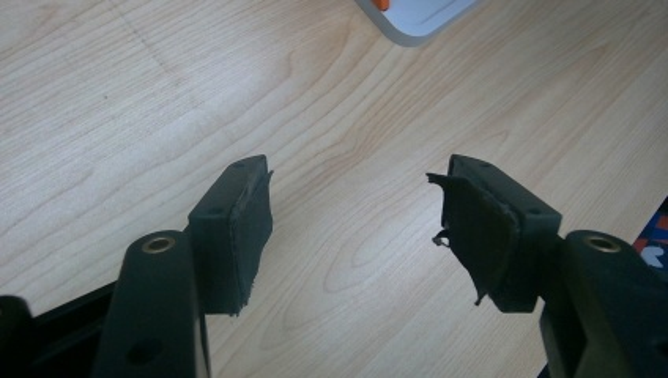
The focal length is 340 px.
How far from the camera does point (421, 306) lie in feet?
0.672

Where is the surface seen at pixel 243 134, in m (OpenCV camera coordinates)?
(-0.053, -0.032, 0.203)

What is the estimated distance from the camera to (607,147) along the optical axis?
0.270 m

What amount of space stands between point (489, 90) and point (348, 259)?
0.546ft

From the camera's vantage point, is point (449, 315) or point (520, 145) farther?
point (520, 145)

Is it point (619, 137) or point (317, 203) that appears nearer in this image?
point (317, 203)

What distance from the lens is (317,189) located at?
0.675 feet

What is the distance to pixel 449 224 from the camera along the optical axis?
4.35 inches

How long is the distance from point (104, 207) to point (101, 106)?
0.187ft

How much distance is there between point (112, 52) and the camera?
195 millimetres

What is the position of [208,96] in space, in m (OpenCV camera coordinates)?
(-0.074, -0.055, 0.203)

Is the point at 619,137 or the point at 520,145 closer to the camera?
the point at 520,145

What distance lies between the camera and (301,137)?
21.1 centimetres

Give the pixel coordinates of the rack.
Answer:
(418, 16)

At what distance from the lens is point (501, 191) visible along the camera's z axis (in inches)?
3.38

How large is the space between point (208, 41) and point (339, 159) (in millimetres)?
110

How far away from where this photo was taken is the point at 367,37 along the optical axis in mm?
240

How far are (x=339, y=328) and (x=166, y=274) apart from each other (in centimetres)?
14.5
